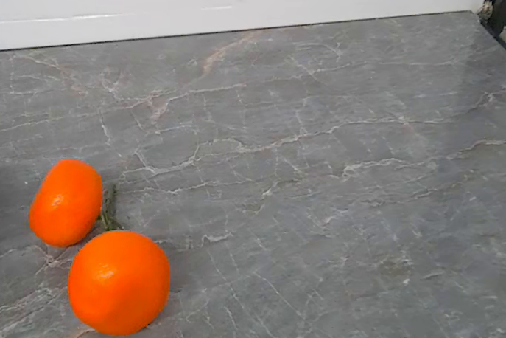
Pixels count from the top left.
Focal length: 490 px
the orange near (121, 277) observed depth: 202mm
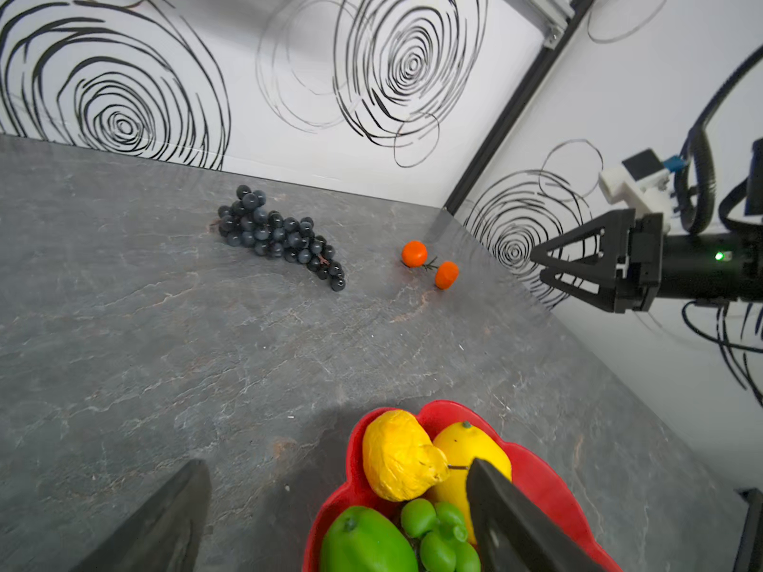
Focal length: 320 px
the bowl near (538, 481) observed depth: 282mm
